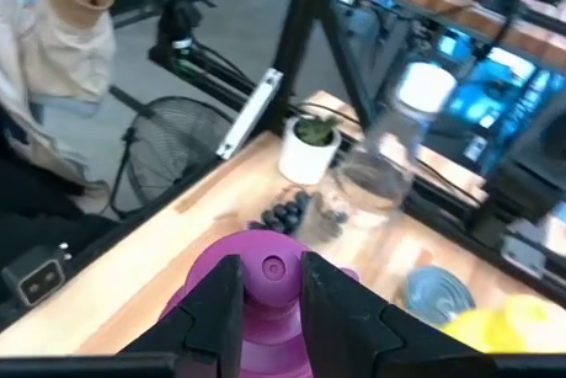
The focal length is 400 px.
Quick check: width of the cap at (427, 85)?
Roughly 3.2 centimeters.

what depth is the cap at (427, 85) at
Roughly 27.8 centimeters.

